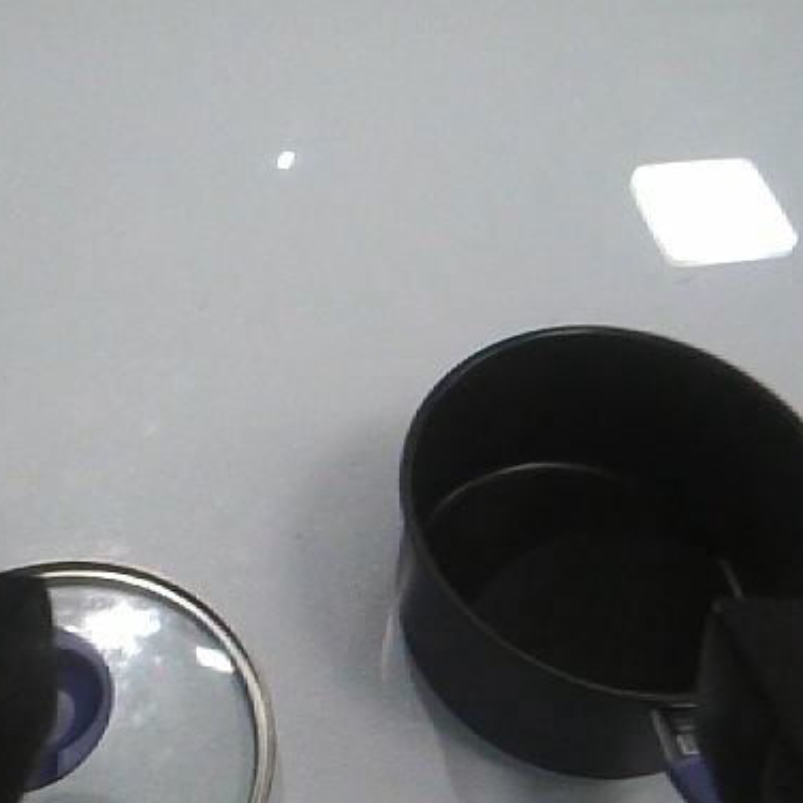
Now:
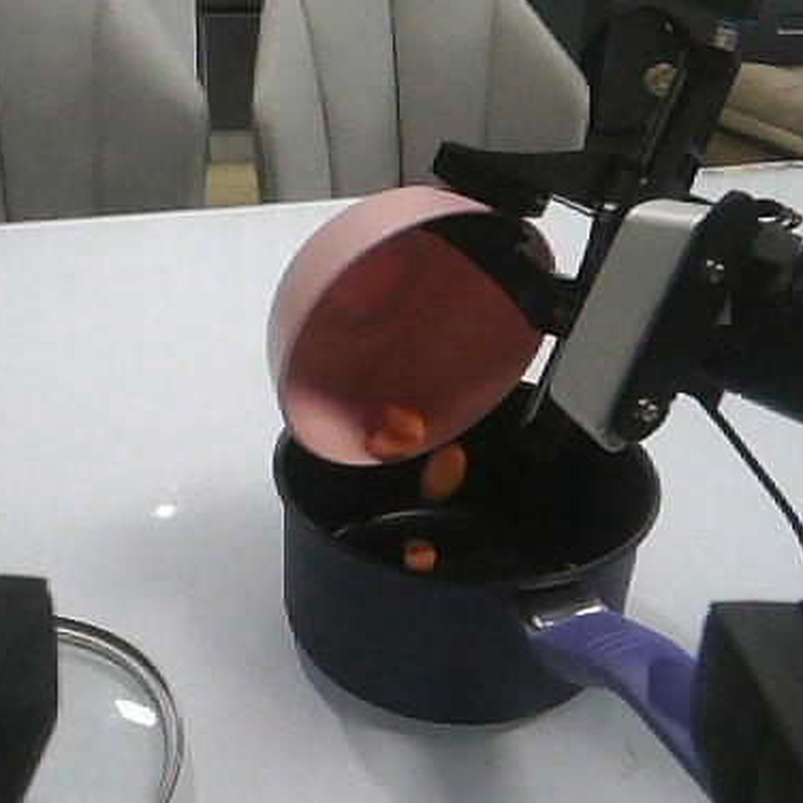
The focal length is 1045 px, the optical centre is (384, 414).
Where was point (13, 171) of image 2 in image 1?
out of view
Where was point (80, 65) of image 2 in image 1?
out of view
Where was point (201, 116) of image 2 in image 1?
out of view
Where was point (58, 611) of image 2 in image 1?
[152, 551]
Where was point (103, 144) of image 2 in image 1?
out of view
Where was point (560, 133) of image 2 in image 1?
out of view
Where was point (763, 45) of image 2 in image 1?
out of view
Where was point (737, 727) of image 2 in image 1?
on the gripper
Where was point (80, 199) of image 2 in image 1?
out of view
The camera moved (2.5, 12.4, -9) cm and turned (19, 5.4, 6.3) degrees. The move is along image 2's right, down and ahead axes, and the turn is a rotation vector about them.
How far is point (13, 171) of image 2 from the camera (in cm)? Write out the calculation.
Same point in image 1: out of view, so can't triangulate
Depth by eye ≈ 130.5 cm
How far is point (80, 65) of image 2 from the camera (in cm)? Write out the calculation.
Same point in image 1: out of view, so can't triangulate
Depth by eye ≈ 127.0 cm
